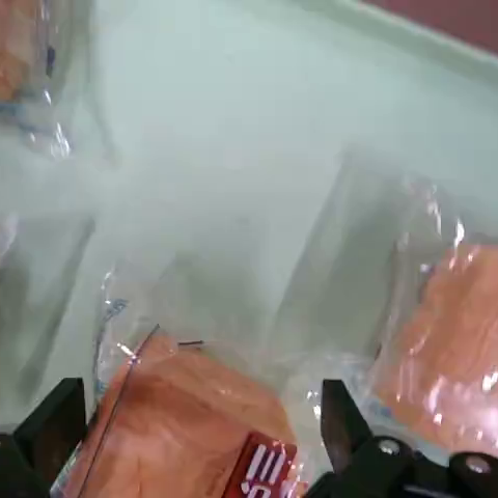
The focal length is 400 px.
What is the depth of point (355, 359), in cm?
18.2
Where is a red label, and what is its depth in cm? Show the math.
Location: (263, 467)
Edge pixels: (238, 464), (285, 481)
Span in pixels = √((285 − 238)² + (481 − 464)²) = 50 px
Actual span ≈ 1.6 cm
Depth = focal length × actual span ÷ span in pixels = 400 × 1.6 ÷ 50 = 12.8 cm
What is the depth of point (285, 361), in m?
0.185
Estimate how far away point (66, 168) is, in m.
0.183
